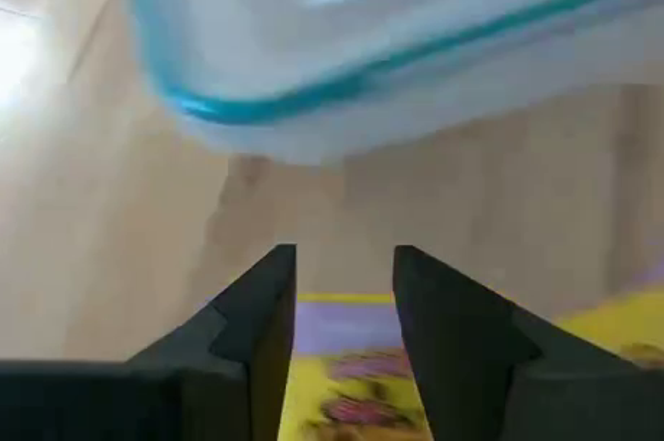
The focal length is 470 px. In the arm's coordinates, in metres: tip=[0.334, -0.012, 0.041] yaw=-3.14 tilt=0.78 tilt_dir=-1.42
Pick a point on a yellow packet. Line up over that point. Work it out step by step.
Yellow packet: at (339, 369)
Spot straight below the gripper: (354, 306)
Error right in the picture ≈ -0.005 m
Error up in the picture ≈ -0.020 m
Picture right, in the arm's axes = (cos(yaw), sin(yaw)) = (cos(-3.14), sin(-3.14)) = (-1.000, -0.002)
Picture up, in the arm's axes = (-sin(yaw), cos(yaw)) = (0.002, -1.000)
Move = error right * picture right + error up * picture up = -0.005 * (-1.000, -0.002) + (-0.020) * (0.002, -1.000) = (0.005, 0.020) m
Target = tip + move = (0.334, -0.012) + (0.005, 0.020) = (0.339, 0.008) m
Distance to move = sqrt(0.005^2 + 0.020^2) = 0.021 m
Already lined up (within 0.02 m)? 0.021 >= 0.02, so no
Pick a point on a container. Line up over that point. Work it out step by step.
Container: at (415, 22)
Spot straight below the gripper: (354, 306)
Error right in the picture ≈ 0.030 m
Error up in the picture ≈ 0.114 m
Picture right, in the arm's axes = (cos(yaw), sin(yaw)) = (cos(-3.14), sin(-3.14)) = (-1.000, -0.002)
Picture up, in the arm's axes = (-sin(yaw), cos(yaw)) = (0.002, -1.000)
Move = error right * picture right + error up * picture up = 0.030 * (-1.000, -0.002) + 0.114 * (0.002, -1.000) = (-0.030, -0.114) m
Target = tip + move = (0.334, -0.012) + (-0.030, -0.114) = (0.304, -0.126) m
Distance to move = sqrt((-0.030)^2 + (-0.114)^2) = 0.118 m
Already lined up (within 0.02 m)? 0.118 >= 0.02, so no
